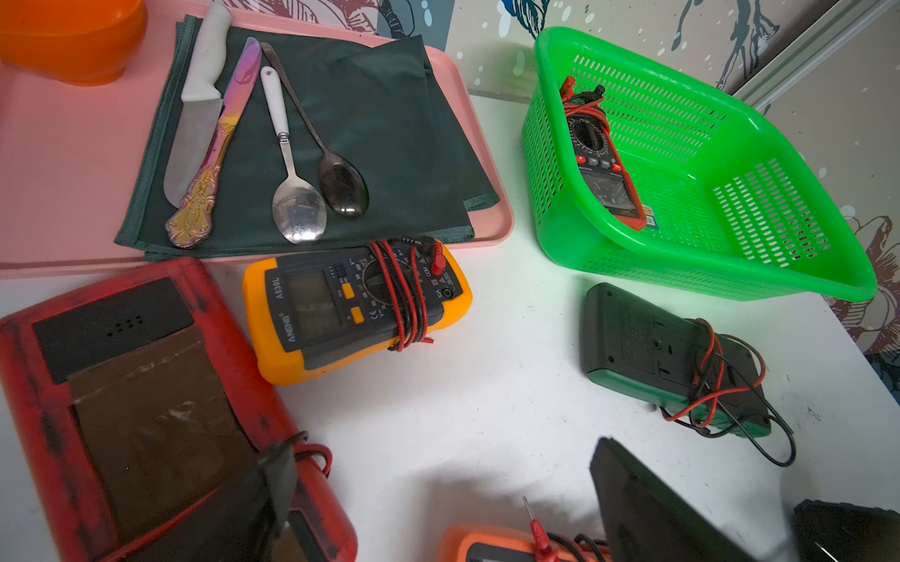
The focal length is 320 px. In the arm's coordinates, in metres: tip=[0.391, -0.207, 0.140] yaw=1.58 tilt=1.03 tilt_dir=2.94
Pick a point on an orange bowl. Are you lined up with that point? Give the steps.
Orange bowl: pixel (73, 41)
Spot straight below the gripper: (381, 462)
Gap right in the image ~ -0.228 m
Gap up in the image ~ 0.222 m
Image right, in the arm's axes = (cos(yaw), sin(yaw)) = (cos(1.58), sin(1.58)) = (-0.009, 1.000)
Image up, in the arm's axes = (-sin(yaw), cos(yaw)) = (-1.000, -0.009)
Move = gap right * image right + gap up * image up = -0.228 * (-0.009, 1.000) + 0.222 * (-1.000, -0.009) = (-0.220, -0.230) m
Target = tip + move = (0.391, -0.207) + (-0.220, -0.230) = (0.171, -0.437) m
Distance to move = sqrt((-0.220)**2 + (-0.230)**2) = 0.318 m
Lined up (within 0.02 m)? 0.318 >= 0.02, so no
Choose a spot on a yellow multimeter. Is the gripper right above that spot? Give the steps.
Yellow multimeter: pixel (317, 297)
Spot straight below the gripper: (381, 462)
Gap right in the image ~ -0.052 m
Gap up in the image ~ 0.080 m
Image right, in the arm's axes = (cos(yaw), sin(yaw)) = (cos(1.58), sin(1.58)) = (-0.009, 1.000)
Image up, in the arm's axes = (-sin(yaw), cos(yaw)) = (-1.000, -0.009)
Move = gap right * image right + gap up * image up = -0.052 * (-0.009, 1.000) + 0.080 * (-1.000, -0.009) = (-0.080, -0.053) m
Target = tip + move = (0.391, -0.207) + (-0.080, -0.053) = (0.311, -0.260) m
Distance to move = sqrt((-0.080)**2 + (-0.053)**2) = 0.096 m
Lined up (within 0.02 m)? 0.096 >= 0.02, so no
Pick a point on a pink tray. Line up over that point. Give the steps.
Pink tray: pixel (73, 133)
Spot straight below the gripper: (381, 462)
Gap right in the image ~ -0.237 m
Gap up in the image ~ 0.192 m
Image right, in the arm's axes = (cos(yaw), sin(yaw)) = (cos(1.58), sin(1.58)) = (-0.009, 1.000)
Image up, in the arm's axes = (-sin(yaw), cos(yaw)) = (-1.000, -0.009)
Move = gap right * image right + gap up * image up = -0.237 * (-0.009, 1.000) + 0.192 * (-1.000, -0.009) = (-0.190, -0.239) m
Target = tip + move = (0.391, -0.207) + (-0.190, -0.239) = (0.201, -0.446) m
Distance to move = sqrt((-0.190)**2 + (-0.239)**2) = 0.305 m
Already lined up (within 0.02 m)? 0.305 >= 0.02, so no
